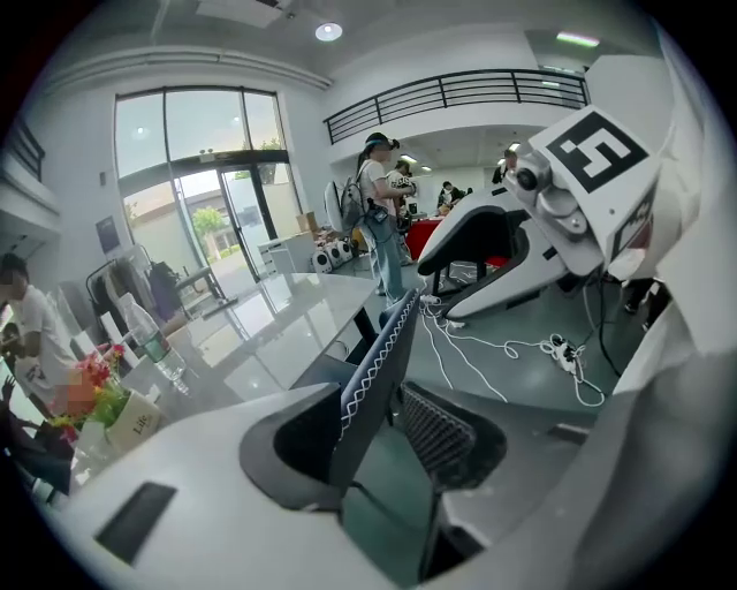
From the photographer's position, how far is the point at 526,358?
0.896 metres

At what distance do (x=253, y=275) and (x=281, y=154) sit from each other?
113.28 inches

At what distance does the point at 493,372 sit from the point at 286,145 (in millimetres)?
5390

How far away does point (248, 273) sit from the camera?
123.37 inches

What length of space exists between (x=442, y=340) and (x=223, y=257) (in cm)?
379.8

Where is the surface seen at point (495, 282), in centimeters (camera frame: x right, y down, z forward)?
(8.7, -1.0, 10.7)

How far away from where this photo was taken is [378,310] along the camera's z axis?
1.743 meters

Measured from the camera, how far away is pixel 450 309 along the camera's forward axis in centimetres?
13.0

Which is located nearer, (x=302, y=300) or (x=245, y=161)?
(x=302, y=300)

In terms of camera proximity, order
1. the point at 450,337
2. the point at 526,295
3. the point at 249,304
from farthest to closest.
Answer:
the point at 450,337 > the point at 249,304 > the point at 526,295

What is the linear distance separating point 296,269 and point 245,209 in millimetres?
1857

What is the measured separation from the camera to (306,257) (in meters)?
2.841

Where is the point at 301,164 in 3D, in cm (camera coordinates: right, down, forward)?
(-165.5, -311.2, 331.9)

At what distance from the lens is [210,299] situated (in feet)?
7.944

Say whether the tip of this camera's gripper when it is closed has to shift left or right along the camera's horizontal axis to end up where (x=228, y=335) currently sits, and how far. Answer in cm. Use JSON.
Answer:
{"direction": "left", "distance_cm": 42.3}

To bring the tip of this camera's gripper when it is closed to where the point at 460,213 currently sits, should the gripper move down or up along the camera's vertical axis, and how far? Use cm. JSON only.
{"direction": "up", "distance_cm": 12.8}

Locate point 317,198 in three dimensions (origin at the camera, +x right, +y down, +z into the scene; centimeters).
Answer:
(-135.8, -244.5, 388.1)

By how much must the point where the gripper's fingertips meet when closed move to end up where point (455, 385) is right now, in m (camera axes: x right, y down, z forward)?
(0.482, 0.467, 0.790)

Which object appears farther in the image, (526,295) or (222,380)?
(222,380)

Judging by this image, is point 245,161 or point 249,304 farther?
point 245,161

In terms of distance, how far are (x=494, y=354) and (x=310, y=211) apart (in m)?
4.371

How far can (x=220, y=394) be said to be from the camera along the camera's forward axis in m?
0.243

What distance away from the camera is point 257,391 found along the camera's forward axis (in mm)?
250

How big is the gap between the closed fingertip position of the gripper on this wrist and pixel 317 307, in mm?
394

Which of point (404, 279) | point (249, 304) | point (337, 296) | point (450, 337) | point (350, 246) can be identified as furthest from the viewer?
point (350, 246)

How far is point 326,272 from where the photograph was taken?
2.981 meters

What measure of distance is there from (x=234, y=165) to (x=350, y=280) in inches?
157.88
